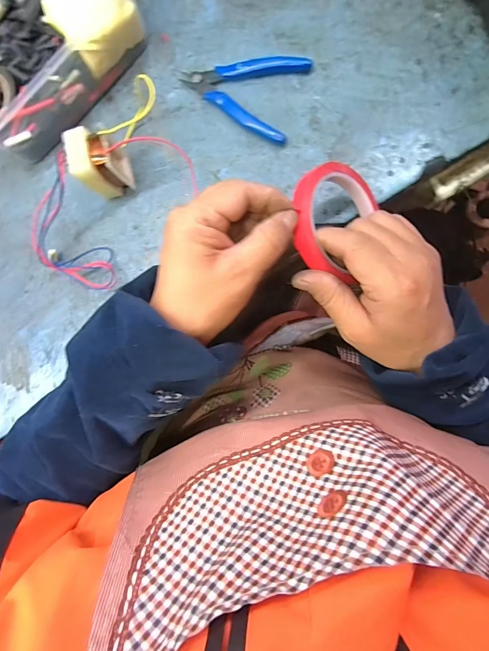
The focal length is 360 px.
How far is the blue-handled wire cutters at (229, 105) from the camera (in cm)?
34.7
